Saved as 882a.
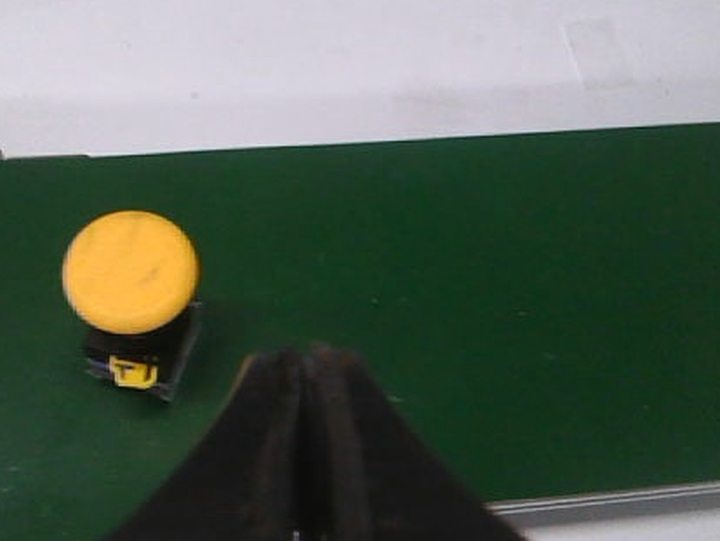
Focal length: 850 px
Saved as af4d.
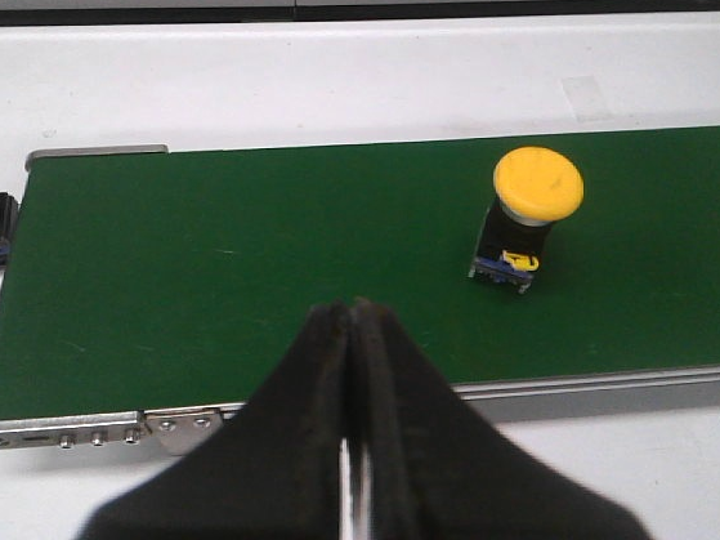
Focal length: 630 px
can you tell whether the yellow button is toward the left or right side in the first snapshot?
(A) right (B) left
B
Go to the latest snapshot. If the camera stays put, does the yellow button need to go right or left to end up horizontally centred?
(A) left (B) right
A
